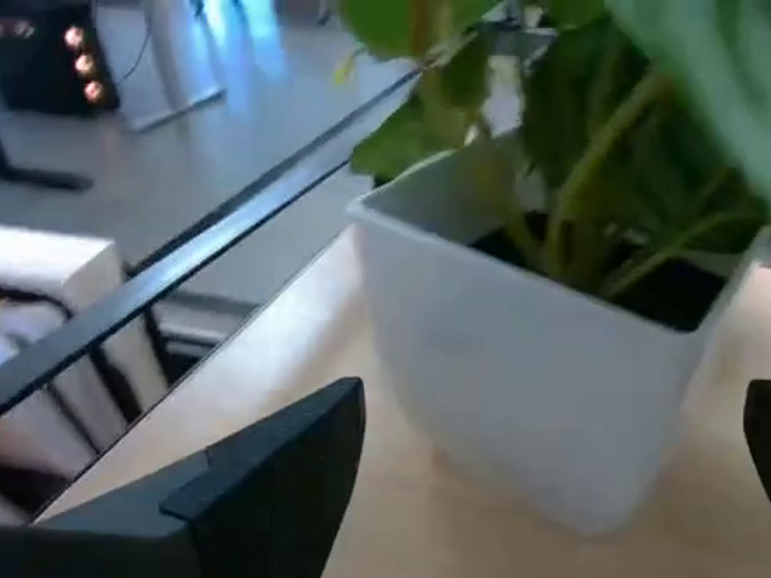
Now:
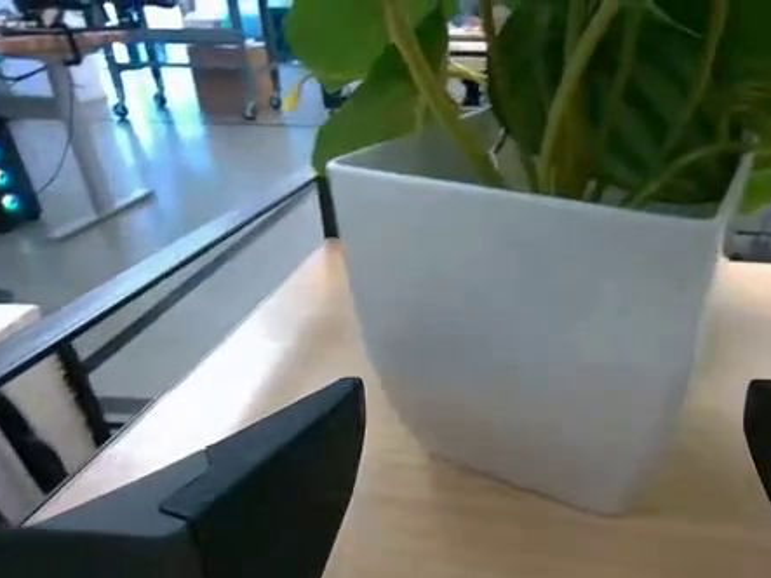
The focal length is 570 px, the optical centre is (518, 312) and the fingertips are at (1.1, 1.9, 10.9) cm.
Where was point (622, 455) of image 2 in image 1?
[605, 488]
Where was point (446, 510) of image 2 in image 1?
[442, 511]
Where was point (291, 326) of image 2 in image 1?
[330, 298]
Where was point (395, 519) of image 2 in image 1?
[397, 513]
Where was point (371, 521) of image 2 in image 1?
[374, 513]
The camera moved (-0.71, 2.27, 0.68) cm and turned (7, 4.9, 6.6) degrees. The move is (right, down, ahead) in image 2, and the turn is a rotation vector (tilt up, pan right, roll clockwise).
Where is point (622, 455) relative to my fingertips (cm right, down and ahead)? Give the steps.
Match in image 1: (605, 488)
Lens distortion: small
Without the rotation = (605, 488) rotated by (-7, -4.9, -6.6) degrees = (583, 556)
Parallax in y = 556 - 455 = 101 px
Pixels from centre = 556 - 312 = 244 px
Depth = (focal length * move down - pixels from centre * move ahead) / parallax = (570 * 2.27 - 244 * 0.68) / 101 = (1293.9 - 165.92) / 101 = 1127.98 / 101 = 11.2 cm
Right of the camera = (x - centre x) * depth / focal length = (622 - 518) * 11.2 / 570 = 2.0 cm
Down from the camera = (y - centre y) * depth / focal length = (455 - 312) * 11.2 / 570 = 2.8 cm
Offset = (right, down, depth) - fingertips = (2.0, 2.8, 11.2) - (1.1, 1.9, 10.9) = (0.9, 0.9, 0.3) cm
If I closed now, would that point be between the fingertips? yes
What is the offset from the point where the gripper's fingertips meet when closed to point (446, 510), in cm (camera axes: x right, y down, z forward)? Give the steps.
Match in image 1: (442, 511)
Lens distortion: small
Without the rotation = (442, 511) rotated by (-7, -4.9, -6.6) degrees = (416, 607)
Parallax in y = 607 - 510 = 97 px
Pixels from centre = 607 - 312 = 295 px
Depth = (focal length * move down - pixels from centre * move ahead) / parallax = (570 * 2.27 - 295 * 0.68) / 97 = (1293.9 - 200.6) / 97 = 1093.3 / 97 = 11.3 cm
Right of the camera = (x - centre x) * depth / focal length = (446 - 518) * 11.3 / 570 = -1.4 cm
Down from the camera = (y - centre y) * depth / focal length = (510 - 312) * 11.3 / 570 = 3.9 cm
Offset = (right, down, depth) - fingertips = (-1.4, 3.9, 11.3) - (1.1, 1.9, 10.9) = (-2.5, 2.0, 0.4) cm
If I closed now, would that point be between the fingertips? no
